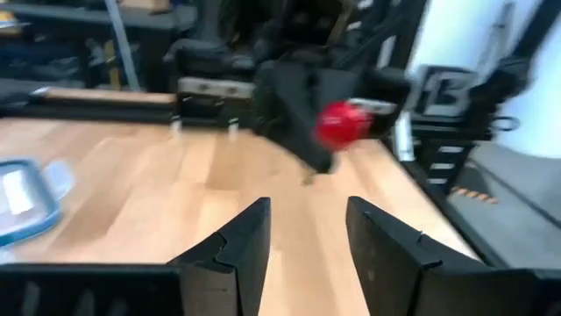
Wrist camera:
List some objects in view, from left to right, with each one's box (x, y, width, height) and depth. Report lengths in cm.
blue plastic tray: [0, 159, 61, 88], 33.0 cm
white object: [178, 77, 77, 22], 19.9 cm

